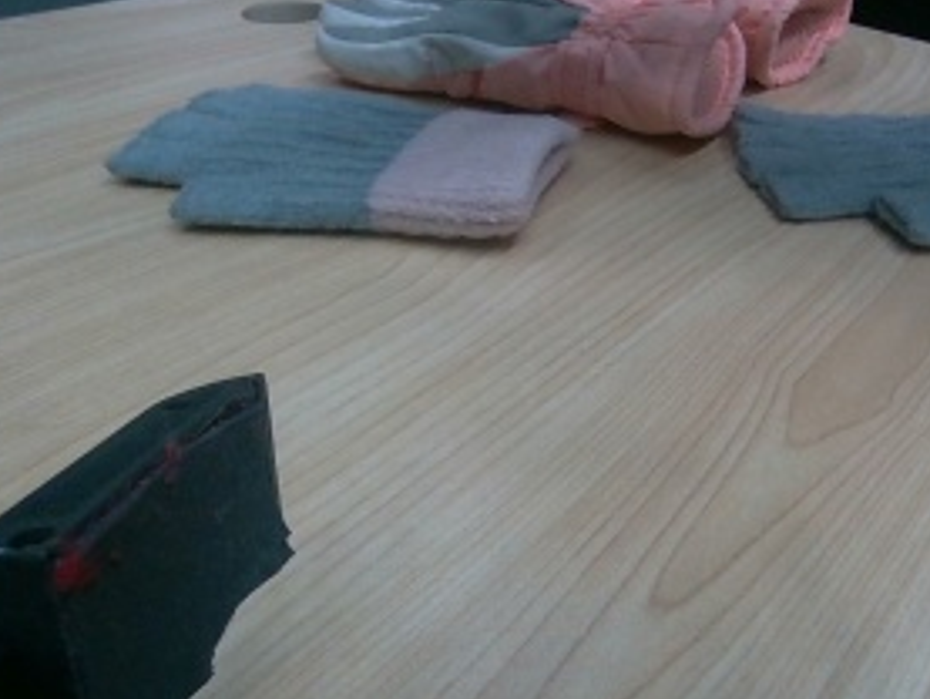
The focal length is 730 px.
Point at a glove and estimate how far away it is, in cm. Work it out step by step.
Location: (330, 159)
Endpoints: (119, 151), (555, 171)
Span in the image = sqrt((555 - 119)**2 + (171 - 151)**2) = 436 px
Actual span ~ 15.8 cm
Distance from the camera = focal length * actual span / span in the image = 730 * 15.8 / 436 = 26.5 cm
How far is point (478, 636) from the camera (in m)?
0.14
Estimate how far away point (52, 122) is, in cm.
29.9
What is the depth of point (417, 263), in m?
0.23
